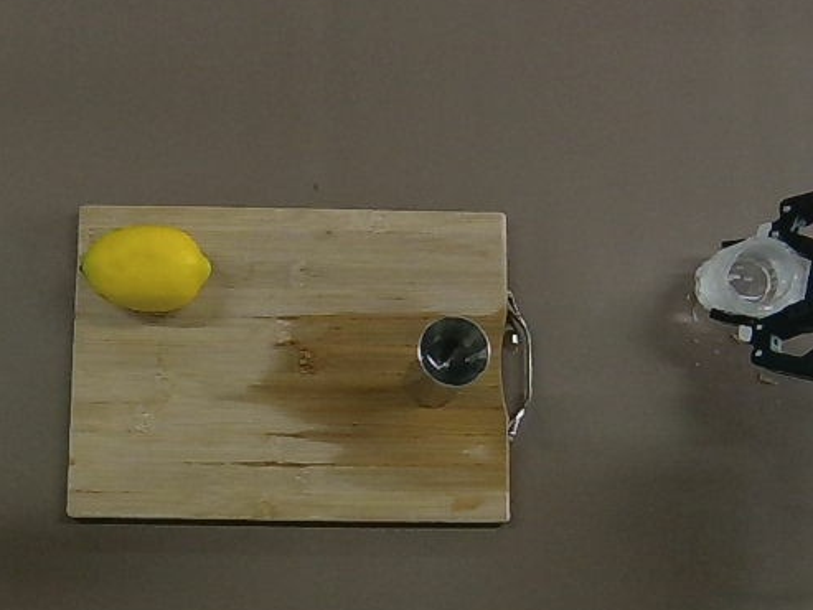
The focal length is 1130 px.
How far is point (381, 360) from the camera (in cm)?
86.6
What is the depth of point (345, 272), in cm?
88.3
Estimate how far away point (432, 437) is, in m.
0.859
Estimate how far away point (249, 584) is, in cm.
86.0
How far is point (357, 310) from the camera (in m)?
0.876
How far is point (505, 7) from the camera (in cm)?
93.0
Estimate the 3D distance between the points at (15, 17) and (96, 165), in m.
0.146
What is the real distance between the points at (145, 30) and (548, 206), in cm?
35.8
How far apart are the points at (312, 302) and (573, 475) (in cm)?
24.4
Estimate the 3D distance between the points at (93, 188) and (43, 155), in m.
0.050
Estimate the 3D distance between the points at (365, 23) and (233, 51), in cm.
11.1
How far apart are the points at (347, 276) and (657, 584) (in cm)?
33.6
